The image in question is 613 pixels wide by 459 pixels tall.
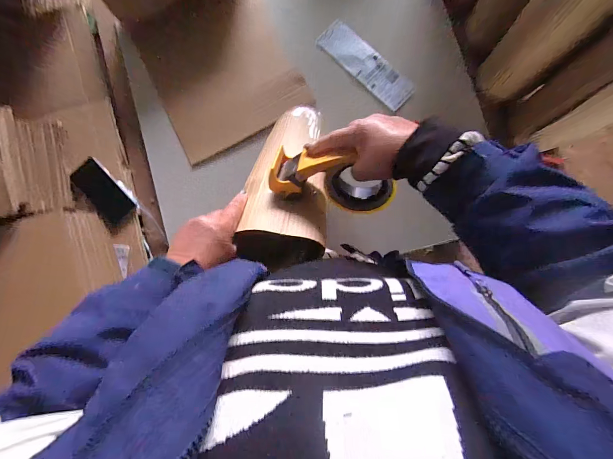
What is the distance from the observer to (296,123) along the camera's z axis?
2.100 feet

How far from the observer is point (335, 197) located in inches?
16.61

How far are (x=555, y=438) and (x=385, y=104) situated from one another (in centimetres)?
72.3

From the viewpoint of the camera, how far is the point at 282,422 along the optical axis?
14.9cm

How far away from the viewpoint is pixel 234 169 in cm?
73.1

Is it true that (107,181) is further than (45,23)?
No

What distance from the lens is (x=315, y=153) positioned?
1.278ft

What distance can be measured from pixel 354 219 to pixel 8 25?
3.444 feet

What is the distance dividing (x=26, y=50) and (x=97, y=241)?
643 millimetres

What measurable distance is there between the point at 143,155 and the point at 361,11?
28.21 inches

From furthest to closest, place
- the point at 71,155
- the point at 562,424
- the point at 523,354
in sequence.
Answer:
1. the point at 71,155
2. the point at 523,354
3. the point at 562,424

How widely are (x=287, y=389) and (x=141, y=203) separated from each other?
71.8 centimetres

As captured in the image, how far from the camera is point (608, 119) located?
0.529 m

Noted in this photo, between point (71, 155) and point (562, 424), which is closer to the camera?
point (562, 424)

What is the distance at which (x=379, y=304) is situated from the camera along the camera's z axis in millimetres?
226

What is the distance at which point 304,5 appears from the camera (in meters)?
0.698

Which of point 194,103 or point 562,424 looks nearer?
point 562,424

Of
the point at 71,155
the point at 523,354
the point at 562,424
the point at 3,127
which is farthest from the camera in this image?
the point at 71,155

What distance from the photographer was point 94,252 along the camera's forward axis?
68.2 centimetres

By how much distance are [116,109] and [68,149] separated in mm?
152

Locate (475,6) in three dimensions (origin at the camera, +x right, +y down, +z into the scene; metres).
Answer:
(0.380, -0.500, 0.671)

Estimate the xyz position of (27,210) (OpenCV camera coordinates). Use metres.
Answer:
(-0.610, -0.041, 0.650)

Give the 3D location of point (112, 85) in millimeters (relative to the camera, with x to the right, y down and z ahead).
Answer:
(-501, -371, 766)
